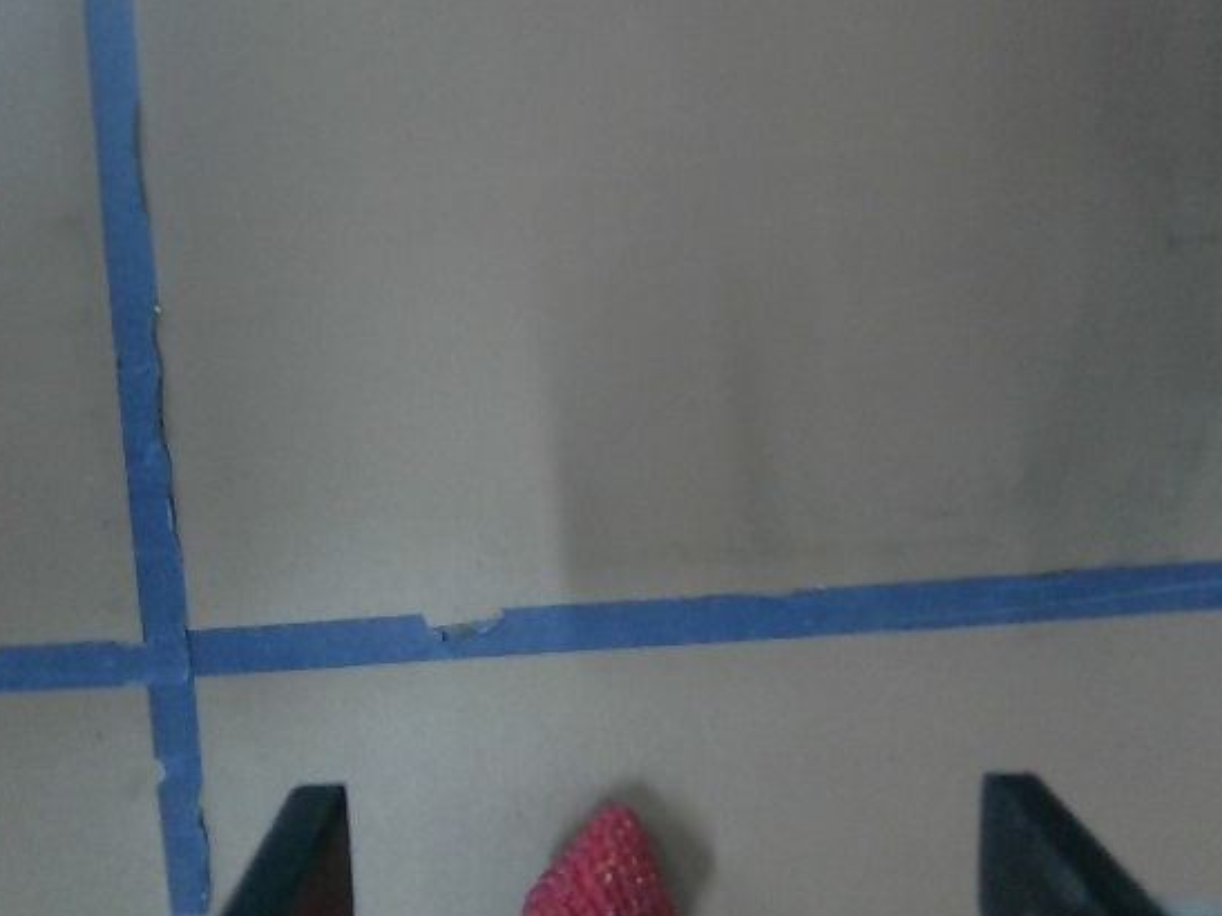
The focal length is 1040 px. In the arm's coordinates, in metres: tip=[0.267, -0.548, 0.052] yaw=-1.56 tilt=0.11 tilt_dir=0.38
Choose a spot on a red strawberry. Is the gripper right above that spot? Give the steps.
Red strawberry: at (599, 908)
Going straight down, the gripper lands at: (652, 713)
Offset right in the image ≈ -0.010 m
Offset up in the image ≈ -0.031 m
Image right, in the arm's axes = (cos(yaw), sin(yaw)) = (cos(-1.56), sin(-1.56)) = (0.011, -1.000)
Image up, in the arm's axes = (-sin(yaw), cos(yaw)) = (1.000, 0.011)
Move = offset right × image right + offset up × image up = -0.010 × (0.011, -1.000) + (-0.031) × (1.000, 0.011) = (-0.031, 0.010) m
New position = tip + move = (0.267, -0.548) + (-0.031, 0.010) = (0.236, -0.538) m
Distance to move = √((-0.031)² + 0.010²) = 0.033 m
Lined up (within 0.02 m)? 0.033 ≥ 0.02, so no
